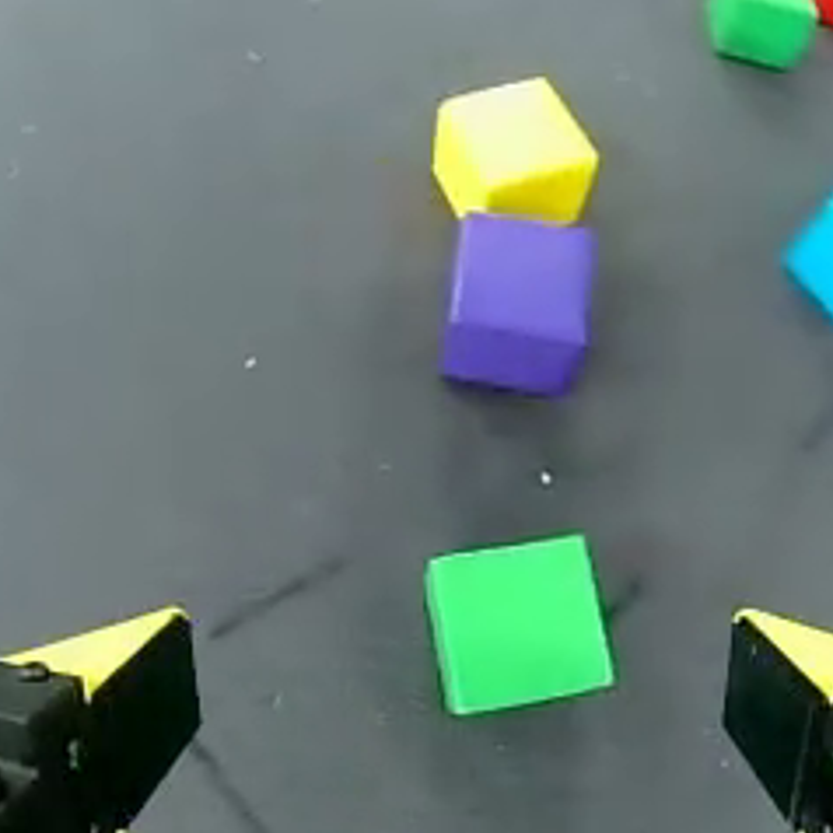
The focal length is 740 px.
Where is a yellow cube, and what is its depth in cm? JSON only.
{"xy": [516, 152], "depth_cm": 17.4}
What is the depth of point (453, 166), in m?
0.188
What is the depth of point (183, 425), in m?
0.167
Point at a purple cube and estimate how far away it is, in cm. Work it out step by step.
Position in the image: (516, 334)
Edge pixels: (508, 386), (532, 223)
Size in the image = sqrt((532 - 508)^2 + (386 - 223)^2) = 165 px
Physical size: about 3.8 cm
Distance = focal length * physical size / size in the image = 740 * 3.8 / 165 = 17.0 cm
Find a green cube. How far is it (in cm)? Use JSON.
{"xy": [516, 614], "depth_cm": 13.0}
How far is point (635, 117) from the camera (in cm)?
22.7
